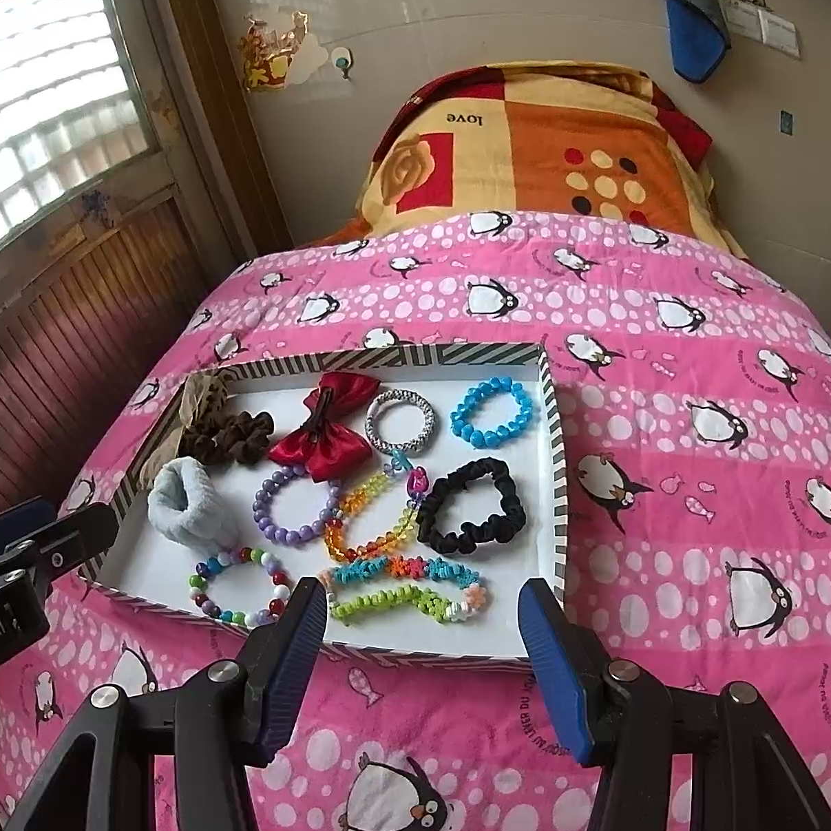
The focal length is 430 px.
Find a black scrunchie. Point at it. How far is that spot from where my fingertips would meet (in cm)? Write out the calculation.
Where the fingertips would meet: at (418, 597), depth: about 12.9 cm
Black scrunchie: at (498, 527), depth: about 23.6 cm
Ahead = object depth - fingertip depth = 23.6 - 12.9 = 10.7 cm
Right of the fingertips: about 4.6 cm
Down from the fingertips: about -1.0 cm
Total distance = sqrt(ahead^2 + right^2 + down^2) = sqrt(10.7^2 + 4.6^2 + (-1.0)^2) = 11.7 cm
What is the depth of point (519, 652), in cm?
20.4
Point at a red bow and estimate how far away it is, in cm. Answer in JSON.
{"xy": [329, 449], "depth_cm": 29.5}
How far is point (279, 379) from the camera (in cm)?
36.5
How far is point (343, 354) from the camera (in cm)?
33.5
